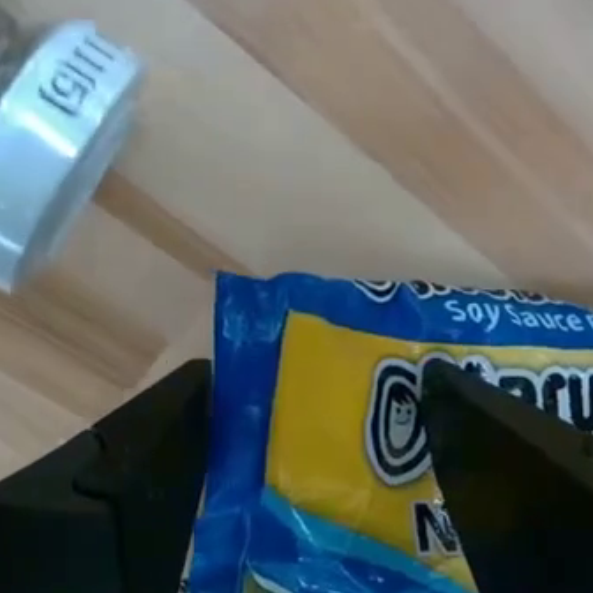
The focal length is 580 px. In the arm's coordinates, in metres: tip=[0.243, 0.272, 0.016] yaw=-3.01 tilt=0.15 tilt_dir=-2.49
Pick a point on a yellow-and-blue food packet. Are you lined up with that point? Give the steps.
Yellow-and-blue food packet: pixel (322, 526)
Spot straight below the gripper: (319, 383)
Gap right in the picture ≈ -0.002 m
Gap up in the picture ≈ -0.022 m
Picture right, in the arm's axes = (cos(yaw), sin(yaw)) = (cos(-3.01), sin(-3.01)) = (-0.991, -0.131)
Picture up, in the arm's axes = (-sin(yaw), cos(yaw)) = (0.131, -0.991)
Move = gap right * picture right + gap up * picture up = -0.002 * (-0.991, -0.131) + (-0.022) * (0.131, -0.991) = (-0.001, 0.022) m
Goal = tip + move = (0.243, 0.272) + (-0.001, 0.022) = (0.242, 0.294) m
Distance to move = sqrt((-0.001)^2 + 0.022^2) = 0.022 m
Lined up (within 0.02 m)? 0.022 >= 0.02, so no
